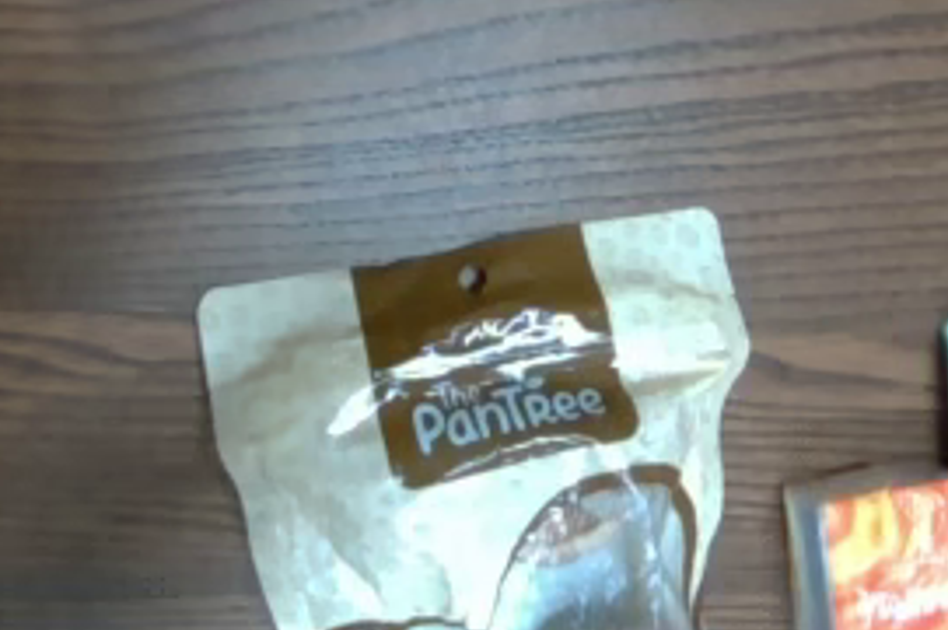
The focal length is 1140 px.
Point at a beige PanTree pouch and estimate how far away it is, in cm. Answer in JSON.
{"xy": [463, 393], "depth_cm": 30.7}
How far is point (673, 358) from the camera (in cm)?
32.2
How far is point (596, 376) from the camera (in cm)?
31.4
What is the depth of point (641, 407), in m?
0.31
